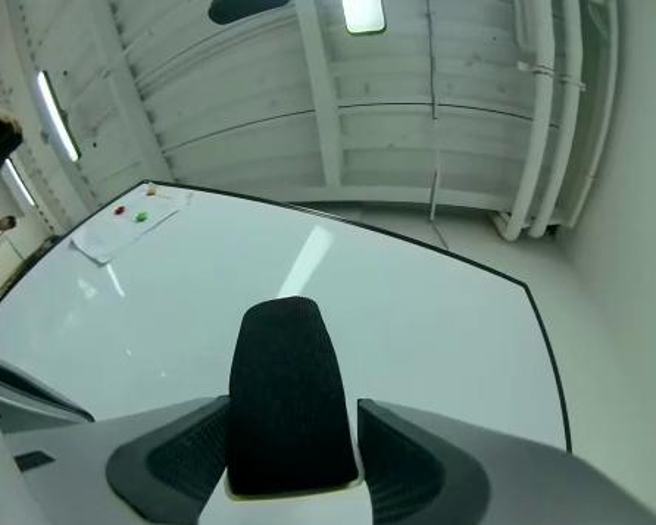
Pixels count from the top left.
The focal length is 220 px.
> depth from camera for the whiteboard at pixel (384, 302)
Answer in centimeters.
About 37.8 centimeters.
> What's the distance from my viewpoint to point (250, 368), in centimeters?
9.7 centimeters, roughly.
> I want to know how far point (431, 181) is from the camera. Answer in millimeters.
About 1494 millimeters from the camera.
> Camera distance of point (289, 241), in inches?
The depth is 17.6 inches.
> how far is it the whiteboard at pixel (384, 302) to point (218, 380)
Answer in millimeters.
That's roughly 285 millimeters.
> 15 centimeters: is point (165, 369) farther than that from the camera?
Yes.
